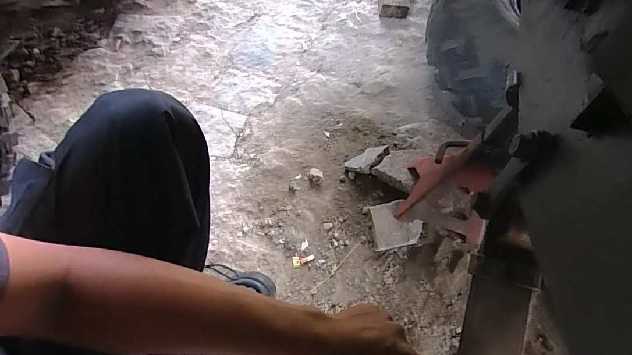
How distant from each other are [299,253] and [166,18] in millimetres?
874

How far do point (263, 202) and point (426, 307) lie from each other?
41.2cm

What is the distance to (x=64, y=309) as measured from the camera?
26.8 cm

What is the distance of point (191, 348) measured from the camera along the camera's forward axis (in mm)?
312

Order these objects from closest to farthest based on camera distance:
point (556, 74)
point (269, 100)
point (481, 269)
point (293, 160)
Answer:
1. point (556, 74)
2. point (481, 269)
3. point (293, 160)
4. point (269, 100)

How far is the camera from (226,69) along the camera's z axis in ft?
3.341

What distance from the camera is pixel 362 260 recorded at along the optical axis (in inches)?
28.22

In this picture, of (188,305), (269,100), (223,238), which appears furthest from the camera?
(269,100)

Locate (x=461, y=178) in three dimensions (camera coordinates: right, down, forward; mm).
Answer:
(265, 3, 620)

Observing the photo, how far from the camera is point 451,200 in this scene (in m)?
0.768

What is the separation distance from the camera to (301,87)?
0.980m

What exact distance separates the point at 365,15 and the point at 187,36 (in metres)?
0.583

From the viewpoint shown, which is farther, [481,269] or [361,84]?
[361,84]

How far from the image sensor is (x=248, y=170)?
837 millimetres

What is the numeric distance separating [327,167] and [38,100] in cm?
78.9

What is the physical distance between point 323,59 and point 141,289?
0.901 meters

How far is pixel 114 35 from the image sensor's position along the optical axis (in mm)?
1047

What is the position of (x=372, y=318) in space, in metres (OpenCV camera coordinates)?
(0.061, 0.154, 0.371)

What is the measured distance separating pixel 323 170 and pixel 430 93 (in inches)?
16.26

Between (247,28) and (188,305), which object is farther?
(247,28)

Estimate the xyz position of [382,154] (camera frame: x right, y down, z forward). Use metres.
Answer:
(0.161, -0.056, 0.828)

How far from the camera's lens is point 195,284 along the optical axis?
1.044ft
